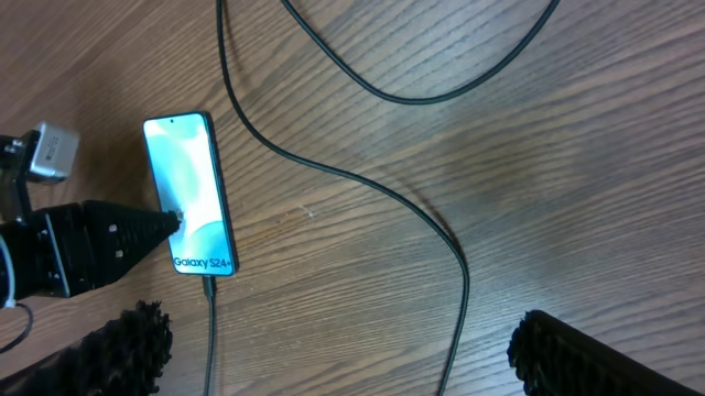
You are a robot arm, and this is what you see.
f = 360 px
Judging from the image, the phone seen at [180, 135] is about 15.7 cm long.
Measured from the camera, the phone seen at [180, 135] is 32.7 cm away.
